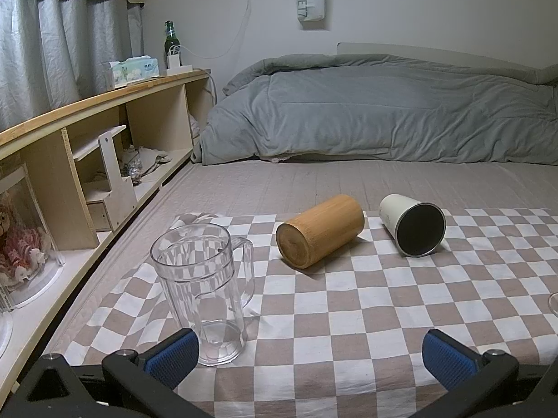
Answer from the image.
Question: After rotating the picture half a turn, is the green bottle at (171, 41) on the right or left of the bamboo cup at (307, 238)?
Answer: right

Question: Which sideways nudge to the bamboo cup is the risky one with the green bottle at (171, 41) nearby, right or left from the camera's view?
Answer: left

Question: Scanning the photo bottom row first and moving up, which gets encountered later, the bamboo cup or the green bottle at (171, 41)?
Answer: the green bottle

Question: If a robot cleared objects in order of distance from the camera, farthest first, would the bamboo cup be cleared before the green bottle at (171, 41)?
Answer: no

